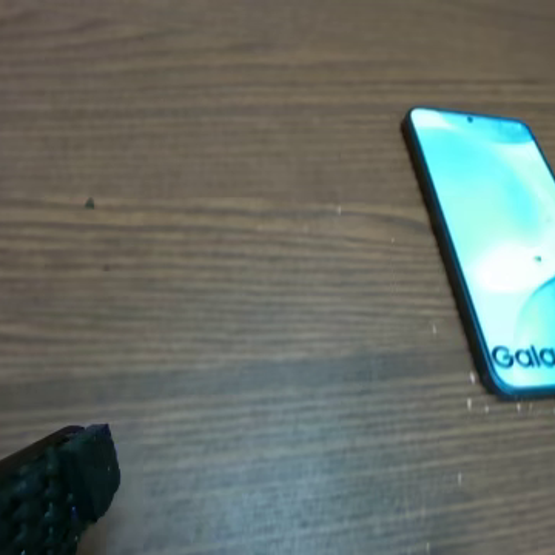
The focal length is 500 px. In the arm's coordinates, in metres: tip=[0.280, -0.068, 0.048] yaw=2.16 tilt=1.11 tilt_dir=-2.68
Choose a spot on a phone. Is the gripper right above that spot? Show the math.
Phone: pixel (551, 336)
Spot straight below the gripper: (282, 518)
Gap right in the picture ≈ 0.099 m
Gap up in the picture ≈ 0.069 m
Picture right, in the arm's axes = (cos(yaw), sin(yaw)) = (cos(2.16), sin(2.16)) = (-0.556, 0.831)
Picture up, in the arm's axes = (-sin(yaw), cos(yaw)) = (-0.831, -0.556)
Move = gap right × picture right + gap up × picture up = 0.099 × (-0.556, 0.831) + 0.069 × (-0.831, -0.556) = (-0.112, 0.044) m
Target = tip + move = (0.280, -0.068) + (-0.112, 0.044) = (0.168, -0.024) m
Distance to move = √((-0.112)² + 0.044²) = 0.120 m
Lined up (within 0.02 m)? 0.120 ≥ 0.02, so no
